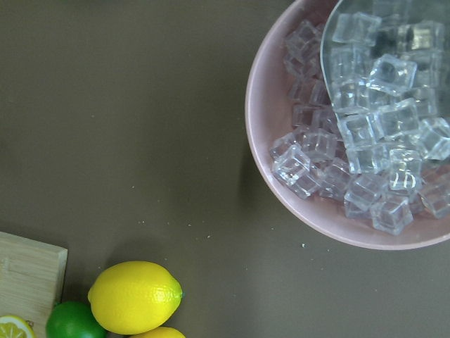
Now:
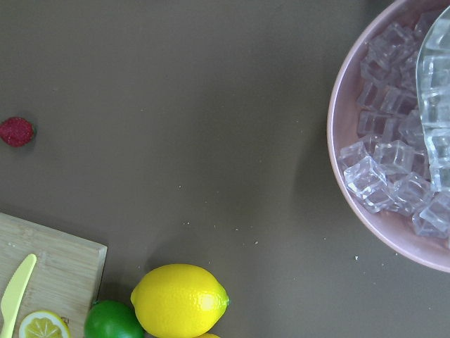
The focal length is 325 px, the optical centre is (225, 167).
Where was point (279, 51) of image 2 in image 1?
[218, 53]
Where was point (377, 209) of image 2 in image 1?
[307, 196]
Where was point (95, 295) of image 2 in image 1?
[57, 297]
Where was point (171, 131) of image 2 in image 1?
[122, 134]
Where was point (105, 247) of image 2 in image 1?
[66, 250]
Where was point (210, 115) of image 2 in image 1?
[158, 117]
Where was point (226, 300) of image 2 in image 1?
[180, 293]
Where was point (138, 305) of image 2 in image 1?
[93, 302]
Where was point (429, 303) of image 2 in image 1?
[375, 284]
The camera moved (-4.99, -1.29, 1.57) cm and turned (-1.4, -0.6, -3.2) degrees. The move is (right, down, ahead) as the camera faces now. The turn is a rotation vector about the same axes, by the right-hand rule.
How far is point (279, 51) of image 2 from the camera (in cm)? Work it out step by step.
Same point in image 1: (218, 53)
Lens distortion: small
Without the rotation = (218, 53) rotated by (1.4, 0.6, 3.2) degrees = (228, 44)
Shift in x = 228 − 279 = -51 px
Pixels from centre = 228 − 225 = 3 px
Depth = (focal length × move right − pixels from centre × move ahead) / shift = (325 × (-4.99) − 3 × 1.57) / (-51) = (-1621.75 − 4.71) / (-51) = -1626.46 / (-51) = 31.9 cm
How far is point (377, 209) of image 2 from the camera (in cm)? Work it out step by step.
Same point in image 1: (307, 196)
Lens distortion: small
Without the rotation = (307, 196) rotated by (1.4, 0.6, 3.2) degrees = (309, 193)
Shift in x = 309 − 377 = -68 px
Pixels from centre = 309 − 225 = 84 px
Depth = (focal length × move right − pixels from centre × move ahead) / shift = (325 × (-4.99) − 84 × 1.57) / (-68) = (-1621.75 − 131.88) / (-68) = -1753.63 / (-68) = 25.8 cm
